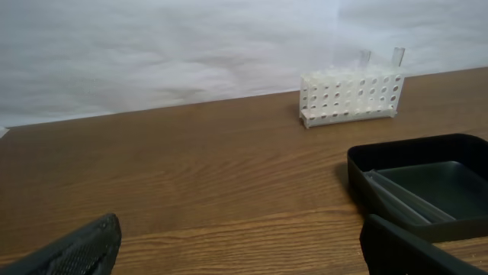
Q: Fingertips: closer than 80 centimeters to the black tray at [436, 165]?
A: yes
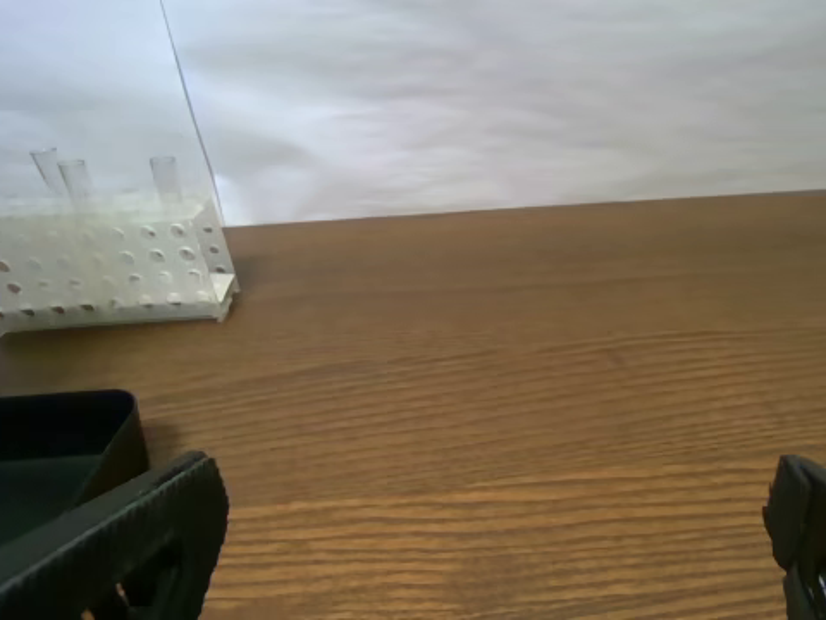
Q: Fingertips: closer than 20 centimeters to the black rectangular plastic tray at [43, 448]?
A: no
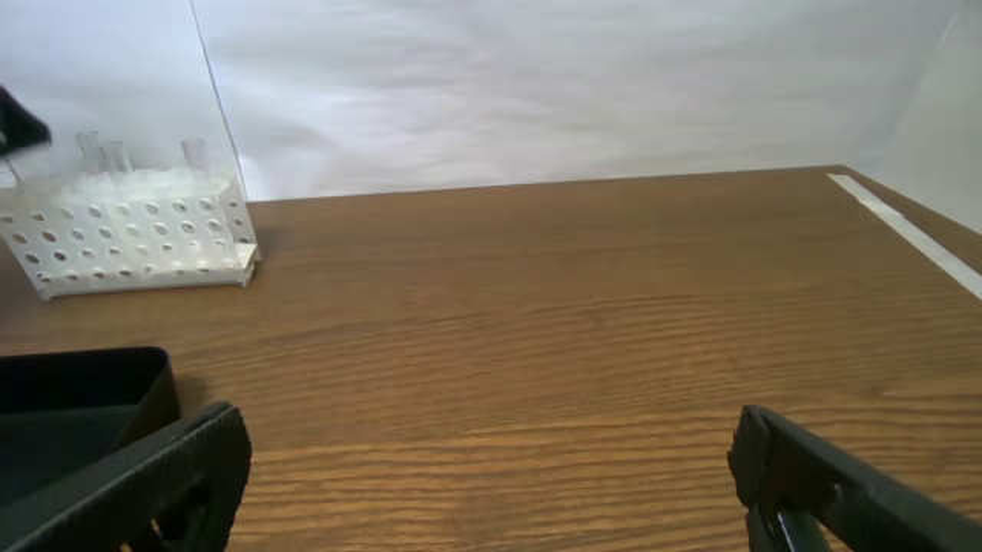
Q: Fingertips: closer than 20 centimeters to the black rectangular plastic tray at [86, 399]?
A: no
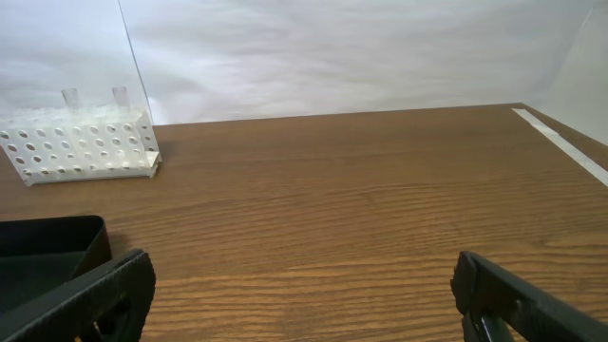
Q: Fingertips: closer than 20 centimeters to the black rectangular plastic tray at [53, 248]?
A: no
